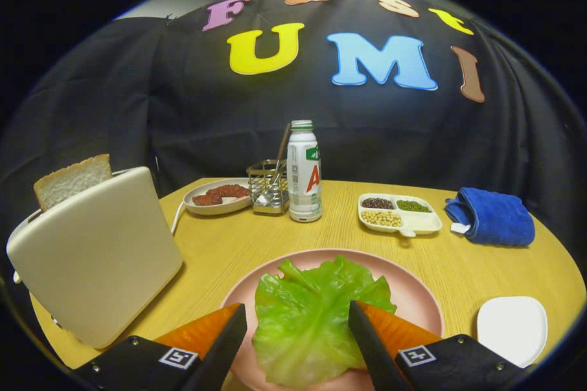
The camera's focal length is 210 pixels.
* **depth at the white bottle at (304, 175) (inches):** 13.9
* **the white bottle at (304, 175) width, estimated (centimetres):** 5.8
